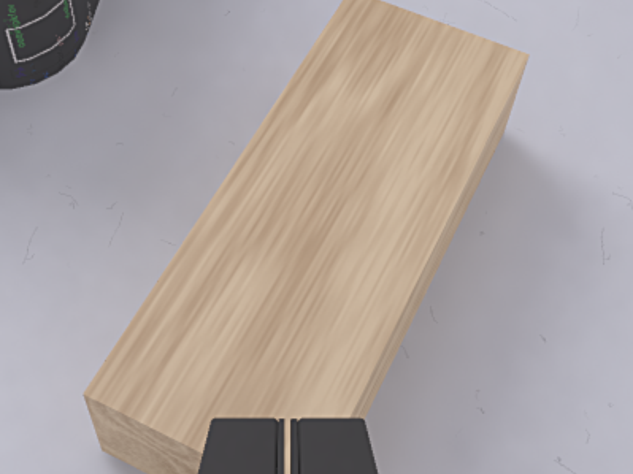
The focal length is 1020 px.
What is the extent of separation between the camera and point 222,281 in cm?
23.0

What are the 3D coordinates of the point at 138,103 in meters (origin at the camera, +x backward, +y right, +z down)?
(-0.299, -0.052, -0.039)

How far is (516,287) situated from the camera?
271 millimetres

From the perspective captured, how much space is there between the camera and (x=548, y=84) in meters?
0.311

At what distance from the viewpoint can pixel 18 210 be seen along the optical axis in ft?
0.907

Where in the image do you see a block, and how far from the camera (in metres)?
(311,241), 0.237 metres

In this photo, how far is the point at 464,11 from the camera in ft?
1.068

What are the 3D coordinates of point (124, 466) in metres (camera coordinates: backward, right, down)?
(-0.239, -0.045, 0.054)

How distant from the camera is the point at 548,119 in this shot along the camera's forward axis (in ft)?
0.995

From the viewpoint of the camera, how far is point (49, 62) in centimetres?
29.8

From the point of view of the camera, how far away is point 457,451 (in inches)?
9.68
